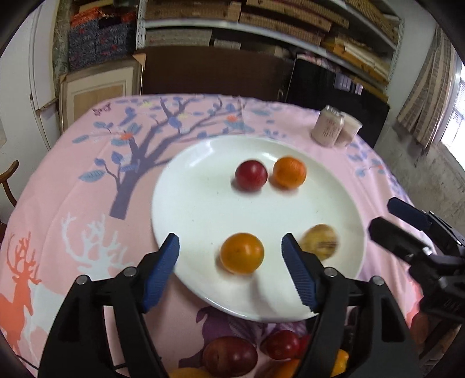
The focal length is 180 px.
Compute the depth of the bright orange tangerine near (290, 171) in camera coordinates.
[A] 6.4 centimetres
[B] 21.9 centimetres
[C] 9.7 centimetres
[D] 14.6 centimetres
[B]
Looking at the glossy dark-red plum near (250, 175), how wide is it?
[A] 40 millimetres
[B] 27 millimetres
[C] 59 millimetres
[A]
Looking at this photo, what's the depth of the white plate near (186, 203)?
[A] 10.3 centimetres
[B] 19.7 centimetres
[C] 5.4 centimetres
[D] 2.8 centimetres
[B]
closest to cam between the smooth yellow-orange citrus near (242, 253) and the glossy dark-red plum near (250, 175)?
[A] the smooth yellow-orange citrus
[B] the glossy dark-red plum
[A]
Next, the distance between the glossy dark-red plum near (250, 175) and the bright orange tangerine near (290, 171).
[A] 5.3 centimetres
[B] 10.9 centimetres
[A]
